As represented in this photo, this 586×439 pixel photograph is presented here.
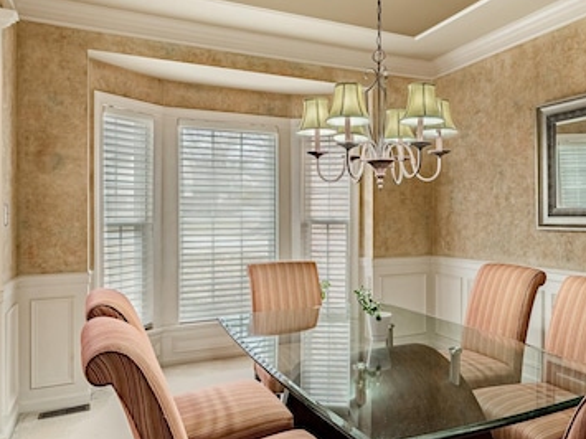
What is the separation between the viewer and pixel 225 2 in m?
3.61

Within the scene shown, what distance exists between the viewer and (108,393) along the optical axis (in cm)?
409

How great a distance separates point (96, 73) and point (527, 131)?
3.19m

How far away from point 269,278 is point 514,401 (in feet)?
6.68

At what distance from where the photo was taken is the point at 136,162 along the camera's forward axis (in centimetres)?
454

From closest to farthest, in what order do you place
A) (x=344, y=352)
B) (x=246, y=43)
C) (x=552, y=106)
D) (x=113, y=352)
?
(x=113, y=352) < (x=344, y=352) < (x=552, y=106) < (x=246, y=43)

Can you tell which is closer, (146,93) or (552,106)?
(552,106)

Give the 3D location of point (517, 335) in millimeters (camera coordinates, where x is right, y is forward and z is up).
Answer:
(1151, 2561, -599)

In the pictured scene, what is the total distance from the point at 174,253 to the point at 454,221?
2428mm

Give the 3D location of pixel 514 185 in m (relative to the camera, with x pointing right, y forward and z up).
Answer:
(1.68, 3.80, 0.26)

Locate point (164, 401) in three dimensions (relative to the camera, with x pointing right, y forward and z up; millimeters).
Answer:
(-300, 1351, -441)

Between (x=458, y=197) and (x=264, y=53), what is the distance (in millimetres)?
1991

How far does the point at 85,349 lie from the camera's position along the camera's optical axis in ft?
4.54

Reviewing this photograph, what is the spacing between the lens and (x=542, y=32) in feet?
11.4

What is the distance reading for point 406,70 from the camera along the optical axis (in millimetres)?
4651

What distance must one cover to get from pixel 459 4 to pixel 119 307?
288 cm

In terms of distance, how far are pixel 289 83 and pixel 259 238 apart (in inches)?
55.8

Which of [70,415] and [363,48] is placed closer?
[70,415]

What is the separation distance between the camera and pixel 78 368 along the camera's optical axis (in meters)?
3.89

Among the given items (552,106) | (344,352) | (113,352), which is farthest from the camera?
(552,106)

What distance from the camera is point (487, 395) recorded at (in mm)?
1757

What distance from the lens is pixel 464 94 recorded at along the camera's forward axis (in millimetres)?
4361
